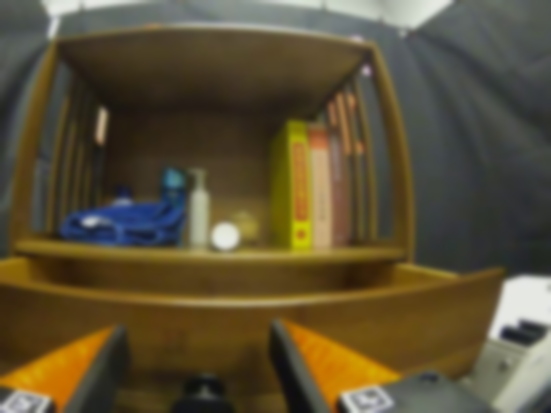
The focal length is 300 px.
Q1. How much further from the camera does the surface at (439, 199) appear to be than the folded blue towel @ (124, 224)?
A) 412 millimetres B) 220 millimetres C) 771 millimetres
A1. C

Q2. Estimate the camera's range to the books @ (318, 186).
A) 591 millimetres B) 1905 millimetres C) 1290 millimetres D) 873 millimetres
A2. A

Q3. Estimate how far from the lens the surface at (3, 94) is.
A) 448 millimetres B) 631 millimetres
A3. B

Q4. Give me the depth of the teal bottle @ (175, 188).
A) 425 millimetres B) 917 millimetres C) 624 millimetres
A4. C

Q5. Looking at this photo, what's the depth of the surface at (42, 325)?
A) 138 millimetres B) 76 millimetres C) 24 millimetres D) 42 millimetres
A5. A

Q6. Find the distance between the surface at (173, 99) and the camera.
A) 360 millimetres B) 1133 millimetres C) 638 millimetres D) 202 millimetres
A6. C

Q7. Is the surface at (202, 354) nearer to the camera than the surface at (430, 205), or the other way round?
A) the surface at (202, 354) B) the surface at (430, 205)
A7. A

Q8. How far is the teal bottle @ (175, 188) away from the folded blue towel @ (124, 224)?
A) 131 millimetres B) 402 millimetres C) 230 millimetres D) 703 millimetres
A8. C

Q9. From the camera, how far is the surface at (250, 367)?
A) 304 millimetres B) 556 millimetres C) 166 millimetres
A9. C

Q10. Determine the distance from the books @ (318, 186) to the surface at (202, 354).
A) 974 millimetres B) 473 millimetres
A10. B

